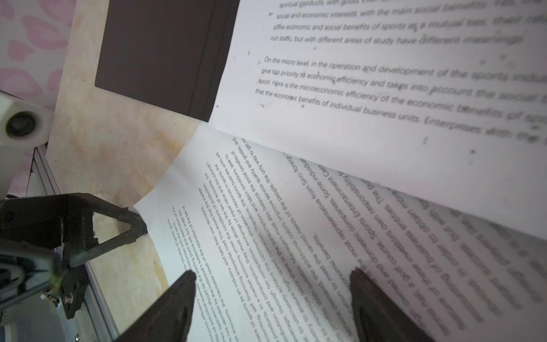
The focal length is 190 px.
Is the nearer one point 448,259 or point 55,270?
point 448,259

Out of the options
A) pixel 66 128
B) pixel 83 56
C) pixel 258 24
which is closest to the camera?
pixel 258 24

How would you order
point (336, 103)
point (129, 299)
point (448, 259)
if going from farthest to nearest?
point (129, 299), point (336, 103), point (448, 259)

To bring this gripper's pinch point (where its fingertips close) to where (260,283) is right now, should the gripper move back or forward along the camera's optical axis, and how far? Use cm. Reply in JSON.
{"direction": "forward", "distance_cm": 3.0}

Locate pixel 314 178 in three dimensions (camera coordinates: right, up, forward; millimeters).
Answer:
(24, -4, 109)

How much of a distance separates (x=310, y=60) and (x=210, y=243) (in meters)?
0.138

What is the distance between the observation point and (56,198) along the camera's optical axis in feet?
0.581

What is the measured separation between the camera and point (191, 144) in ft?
0.544

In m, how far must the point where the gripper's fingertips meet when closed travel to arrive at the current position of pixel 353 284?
0.040

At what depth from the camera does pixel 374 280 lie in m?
0.092

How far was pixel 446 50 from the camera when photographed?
80 mm

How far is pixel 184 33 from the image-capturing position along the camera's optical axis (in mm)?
175

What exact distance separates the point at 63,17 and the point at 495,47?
0.677m

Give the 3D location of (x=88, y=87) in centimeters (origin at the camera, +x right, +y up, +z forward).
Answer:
(-28.6, 12.3, 30.0)

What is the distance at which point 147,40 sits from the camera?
8.22 inches

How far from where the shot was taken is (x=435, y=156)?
3.13 inches

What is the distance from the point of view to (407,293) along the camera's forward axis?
0.085m

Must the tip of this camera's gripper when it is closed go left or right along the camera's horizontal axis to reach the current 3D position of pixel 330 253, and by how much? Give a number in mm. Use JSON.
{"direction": "right", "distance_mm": 32}

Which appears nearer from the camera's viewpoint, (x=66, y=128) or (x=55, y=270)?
(x=55, y=270)

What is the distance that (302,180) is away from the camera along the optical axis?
112mm

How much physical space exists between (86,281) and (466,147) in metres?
0.407

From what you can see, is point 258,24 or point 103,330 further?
point 103,330

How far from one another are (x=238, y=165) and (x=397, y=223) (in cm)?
9.9

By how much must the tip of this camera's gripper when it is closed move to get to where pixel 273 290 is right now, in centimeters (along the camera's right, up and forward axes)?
(0.2, -1.9, 2.5)

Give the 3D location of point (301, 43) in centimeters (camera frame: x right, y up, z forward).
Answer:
(1.8, 7.1, 11.3)

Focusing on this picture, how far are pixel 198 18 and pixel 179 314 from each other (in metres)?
0.200

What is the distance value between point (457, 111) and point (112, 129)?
33.1 centimetres
